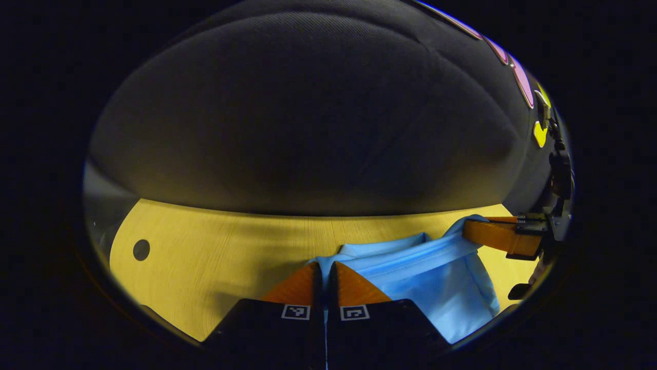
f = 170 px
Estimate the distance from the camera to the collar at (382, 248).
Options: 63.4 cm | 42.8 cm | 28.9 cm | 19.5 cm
19.5 cm
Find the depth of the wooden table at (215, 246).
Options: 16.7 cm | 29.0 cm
16.7 cm
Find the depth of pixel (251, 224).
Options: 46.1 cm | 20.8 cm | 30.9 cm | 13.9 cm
20.8 cm
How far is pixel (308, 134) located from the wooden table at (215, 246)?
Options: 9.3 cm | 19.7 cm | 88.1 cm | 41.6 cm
19.7 cm
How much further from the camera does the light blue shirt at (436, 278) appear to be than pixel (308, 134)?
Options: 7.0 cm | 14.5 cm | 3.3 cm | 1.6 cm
3.3 cm
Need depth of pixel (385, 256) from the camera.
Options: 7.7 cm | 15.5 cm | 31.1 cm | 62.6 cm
15.5 cm
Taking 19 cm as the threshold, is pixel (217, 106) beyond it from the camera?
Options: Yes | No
No
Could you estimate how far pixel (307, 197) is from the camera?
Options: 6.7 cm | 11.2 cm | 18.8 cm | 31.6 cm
18.8 cm
